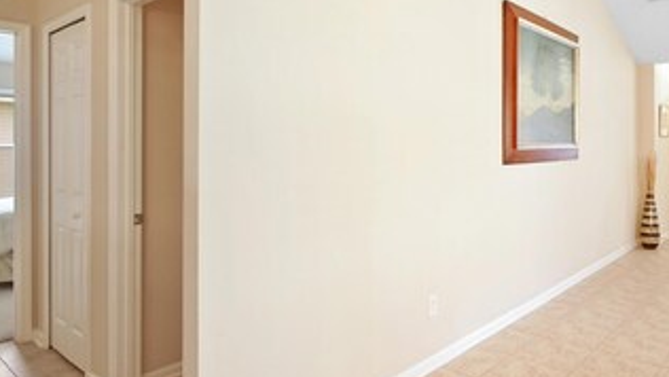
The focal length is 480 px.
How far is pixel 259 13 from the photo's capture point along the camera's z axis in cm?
188

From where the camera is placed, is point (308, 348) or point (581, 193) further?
point (581, 193)

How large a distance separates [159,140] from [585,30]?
368 cm

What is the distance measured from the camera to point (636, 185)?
5.26 meters

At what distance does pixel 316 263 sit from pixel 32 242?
7.35ft

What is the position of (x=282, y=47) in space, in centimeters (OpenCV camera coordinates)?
(-18, -57, 196)

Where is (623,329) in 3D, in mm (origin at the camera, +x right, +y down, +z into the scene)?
(1978, 960, 2969)

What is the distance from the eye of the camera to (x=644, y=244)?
5.18m

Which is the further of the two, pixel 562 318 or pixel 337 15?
pixel 562 318

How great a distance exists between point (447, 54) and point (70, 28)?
216cm

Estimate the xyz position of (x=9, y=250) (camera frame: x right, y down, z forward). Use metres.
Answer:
(-2.69, 0.51, 4.88)

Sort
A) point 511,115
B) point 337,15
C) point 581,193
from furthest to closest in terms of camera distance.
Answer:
point 581,193 → point 511,115 → point 337,15

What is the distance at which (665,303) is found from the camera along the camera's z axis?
3.36 meters

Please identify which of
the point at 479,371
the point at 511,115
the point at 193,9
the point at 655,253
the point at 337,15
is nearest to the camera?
the point at 193,9

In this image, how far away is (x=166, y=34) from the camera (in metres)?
2.71

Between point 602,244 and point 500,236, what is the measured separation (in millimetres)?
2114

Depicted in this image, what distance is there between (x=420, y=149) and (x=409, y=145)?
0.29ft

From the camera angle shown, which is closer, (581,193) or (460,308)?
(460,308)

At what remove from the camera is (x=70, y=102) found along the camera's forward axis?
305cm

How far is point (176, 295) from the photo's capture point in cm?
287

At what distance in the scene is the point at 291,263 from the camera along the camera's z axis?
2056mm

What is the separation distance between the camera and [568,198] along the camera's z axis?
3.84 m

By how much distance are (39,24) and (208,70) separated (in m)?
2.21
